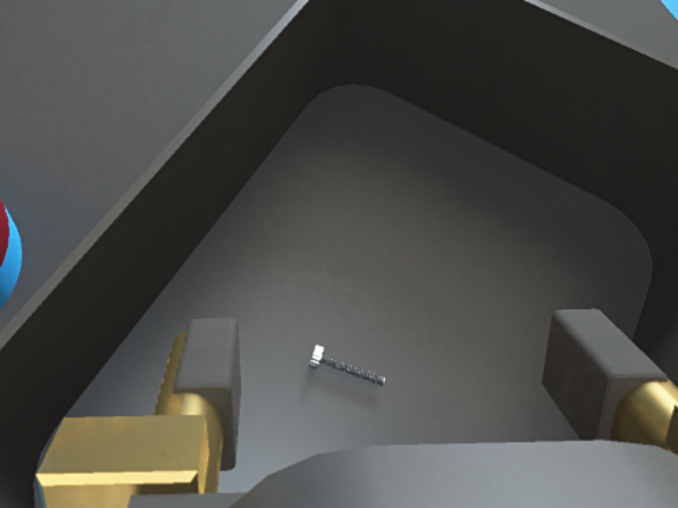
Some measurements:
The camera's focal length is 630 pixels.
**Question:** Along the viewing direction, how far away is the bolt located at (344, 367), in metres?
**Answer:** 0.195

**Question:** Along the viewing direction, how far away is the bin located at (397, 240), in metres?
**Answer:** 0.225

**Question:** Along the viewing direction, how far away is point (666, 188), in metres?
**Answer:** 0.229

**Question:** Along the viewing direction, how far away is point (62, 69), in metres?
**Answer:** 0.239

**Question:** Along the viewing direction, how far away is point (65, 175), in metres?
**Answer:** 0.217

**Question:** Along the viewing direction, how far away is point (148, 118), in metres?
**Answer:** 0.235

